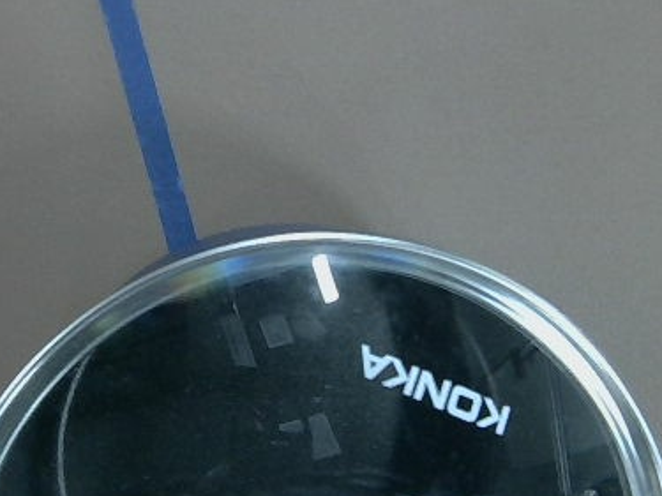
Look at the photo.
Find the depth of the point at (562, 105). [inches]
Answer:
~11.0 inches
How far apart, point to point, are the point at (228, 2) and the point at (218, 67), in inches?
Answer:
~0.8 inches
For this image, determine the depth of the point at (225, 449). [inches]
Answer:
~8.7 inches
